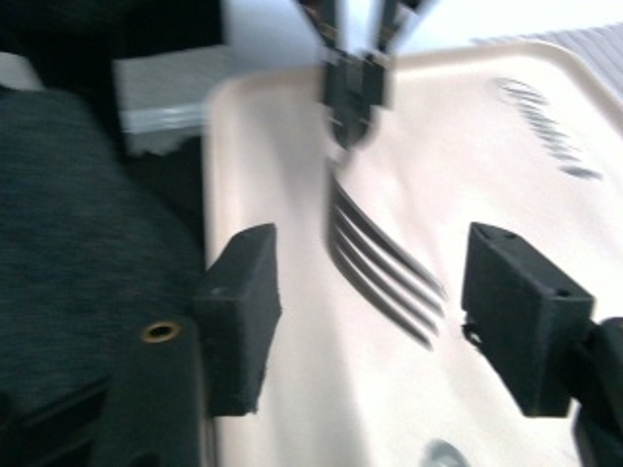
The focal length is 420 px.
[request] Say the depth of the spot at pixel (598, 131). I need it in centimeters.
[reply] Approx. 26 cm.
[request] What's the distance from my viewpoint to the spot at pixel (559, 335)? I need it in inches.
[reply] Approx. 3 in.
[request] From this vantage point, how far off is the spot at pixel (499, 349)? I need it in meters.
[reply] Approx. 0.08 m.
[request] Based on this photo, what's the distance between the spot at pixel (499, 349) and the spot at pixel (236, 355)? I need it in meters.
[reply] Approx. 0.05 m.
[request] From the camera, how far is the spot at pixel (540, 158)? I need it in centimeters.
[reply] Approx. 25 cm.
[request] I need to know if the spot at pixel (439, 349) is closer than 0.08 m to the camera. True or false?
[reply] False.
